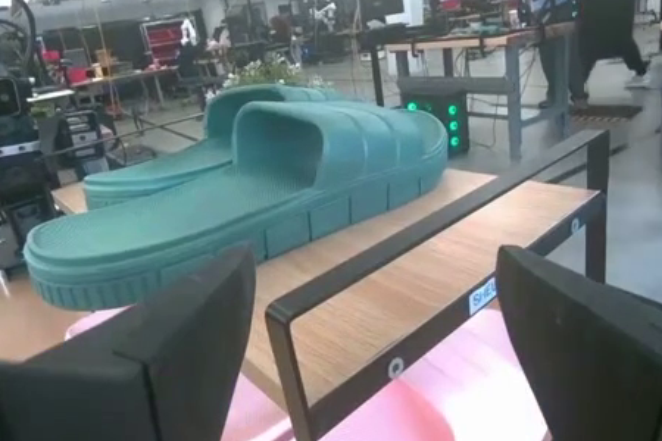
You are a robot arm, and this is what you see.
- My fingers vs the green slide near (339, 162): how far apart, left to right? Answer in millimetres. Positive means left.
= 9
